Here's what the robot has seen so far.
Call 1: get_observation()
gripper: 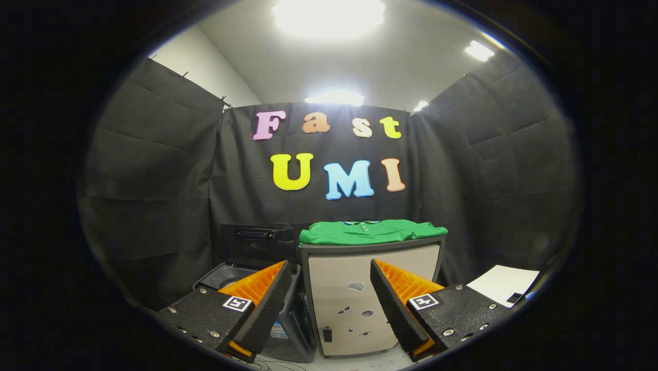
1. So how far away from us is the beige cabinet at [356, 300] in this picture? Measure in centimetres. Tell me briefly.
I'd say 37.5 cm.
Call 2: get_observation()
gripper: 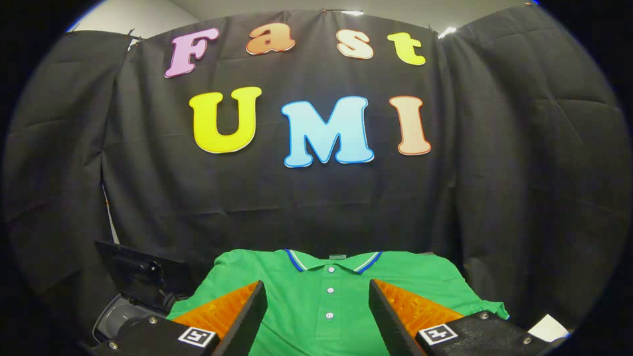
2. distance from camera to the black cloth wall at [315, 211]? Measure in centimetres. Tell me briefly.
Looks like 87.2 cm.
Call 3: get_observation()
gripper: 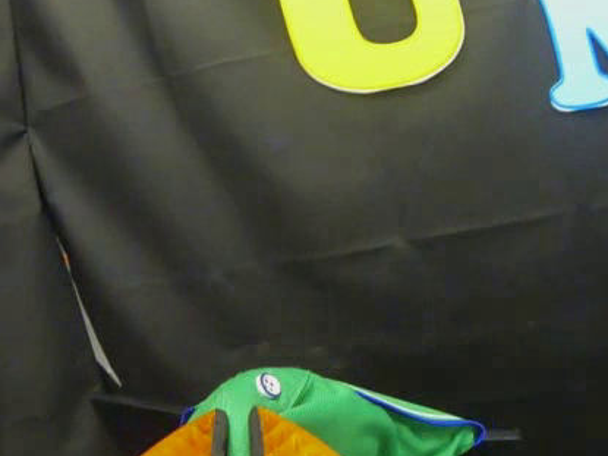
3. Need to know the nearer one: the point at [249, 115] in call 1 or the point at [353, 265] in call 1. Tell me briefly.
The point at [353, 265] in call 1 is closest.
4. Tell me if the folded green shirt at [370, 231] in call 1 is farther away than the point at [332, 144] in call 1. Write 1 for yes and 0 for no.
0
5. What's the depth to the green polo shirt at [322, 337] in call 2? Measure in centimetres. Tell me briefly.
I'd estimate 16.0 cm.
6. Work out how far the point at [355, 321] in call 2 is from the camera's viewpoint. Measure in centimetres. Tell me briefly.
18.0 cm, roughly.
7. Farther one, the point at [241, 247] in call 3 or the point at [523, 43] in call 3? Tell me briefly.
That would be the point at [241, 247] in call 3.
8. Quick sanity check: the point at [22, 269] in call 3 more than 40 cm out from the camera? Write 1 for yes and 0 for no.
1
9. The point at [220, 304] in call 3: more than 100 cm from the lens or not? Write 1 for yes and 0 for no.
0
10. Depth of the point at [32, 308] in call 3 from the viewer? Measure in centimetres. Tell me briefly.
70.7 cm or so.
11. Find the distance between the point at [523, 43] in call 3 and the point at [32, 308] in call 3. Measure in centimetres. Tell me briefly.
I get 94.9 cm.
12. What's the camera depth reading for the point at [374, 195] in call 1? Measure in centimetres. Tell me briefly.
121.7 cm from the camera.
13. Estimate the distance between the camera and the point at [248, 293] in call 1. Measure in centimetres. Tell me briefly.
Somewhere near 8.2 cm.
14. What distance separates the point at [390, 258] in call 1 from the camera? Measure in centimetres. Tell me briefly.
Around 37.0 cm.
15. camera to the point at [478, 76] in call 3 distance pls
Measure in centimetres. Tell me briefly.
I'd say 69.9 cm.
